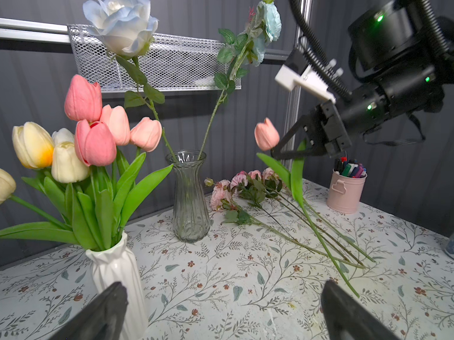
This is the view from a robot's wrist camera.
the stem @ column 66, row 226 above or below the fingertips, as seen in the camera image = Above
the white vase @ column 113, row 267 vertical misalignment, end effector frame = Down by 13.5 centimeters
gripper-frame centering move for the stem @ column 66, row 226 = Left by 18.1 centimeters and down by 6.5 centimeters
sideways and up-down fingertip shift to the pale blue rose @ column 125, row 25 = Left by 10.3 centimeters and up by 12.8 centimeters
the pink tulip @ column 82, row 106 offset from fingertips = Left by 14.8 centimeters, up by 5.5 centimeters and forward by 15.8 centimeters
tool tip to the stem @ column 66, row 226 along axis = 12.1 centimeters
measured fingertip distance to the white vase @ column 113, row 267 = 23.5 centimeters
